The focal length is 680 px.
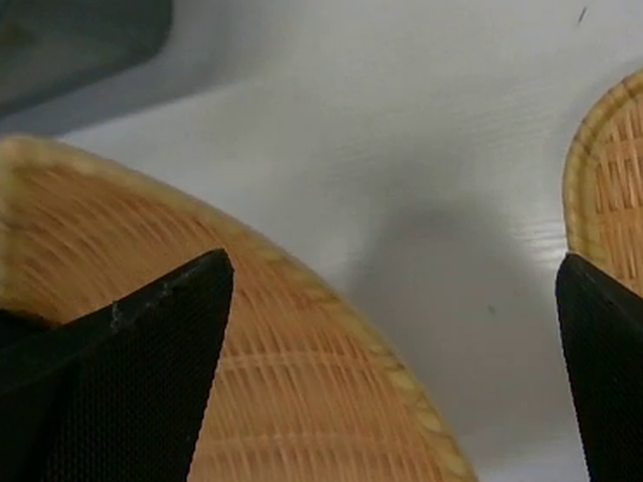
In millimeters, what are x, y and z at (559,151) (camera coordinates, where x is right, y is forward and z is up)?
(120, 331, 45)

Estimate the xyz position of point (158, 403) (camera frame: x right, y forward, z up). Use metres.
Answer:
(-0.026, 0.118, -0.026)

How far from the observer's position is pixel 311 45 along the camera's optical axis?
16.56 inches

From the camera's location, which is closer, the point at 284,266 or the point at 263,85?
the point at 284,266

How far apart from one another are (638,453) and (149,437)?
7.5 cm

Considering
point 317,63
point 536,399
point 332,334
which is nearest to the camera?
point 332,334

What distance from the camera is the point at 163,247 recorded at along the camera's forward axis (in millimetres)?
256

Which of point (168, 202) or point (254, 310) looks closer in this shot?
point (168, 202)

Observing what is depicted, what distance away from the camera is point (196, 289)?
135mm

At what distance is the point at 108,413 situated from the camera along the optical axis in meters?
0.100

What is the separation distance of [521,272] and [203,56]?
26.7 centimetres

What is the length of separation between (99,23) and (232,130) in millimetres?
103

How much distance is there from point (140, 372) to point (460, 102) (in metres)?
0.288

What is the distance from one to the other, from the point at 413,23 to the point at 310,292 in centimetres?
20.5

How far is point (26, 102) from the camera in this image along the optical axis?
1.802 feet

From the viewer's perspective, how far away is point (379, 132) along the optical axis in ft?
1.282

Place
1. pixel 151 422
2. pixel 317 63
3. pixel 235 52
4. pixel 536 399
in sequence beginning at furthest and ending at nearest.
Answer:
pixel 235 52, pixel 317 63, pixel 536 399, pixel 151 422

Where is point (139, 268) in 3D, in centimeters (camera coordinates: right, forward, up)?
(-6.7, 26.6, -1.0)

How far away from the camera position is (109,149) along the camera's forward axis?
51.9 centimetres

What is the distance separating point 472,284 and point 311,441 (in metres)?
0.123

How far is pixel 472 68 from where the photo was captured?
35.9 centimetres

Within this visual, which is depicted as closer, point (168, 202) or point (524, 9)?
point (168, 202)

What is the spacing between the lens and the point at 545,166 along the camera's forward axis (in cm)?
33.5
